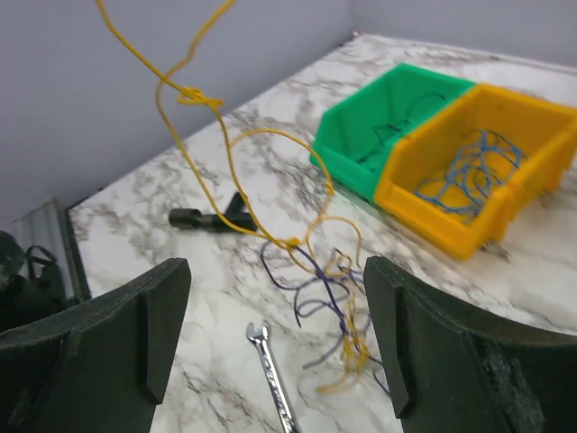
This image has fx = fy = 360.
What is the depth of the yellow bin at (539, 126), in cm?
36.0
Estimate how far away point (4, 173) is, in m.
0.591
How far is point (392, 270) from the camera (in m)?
0.120
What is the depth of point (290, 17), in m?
0.737
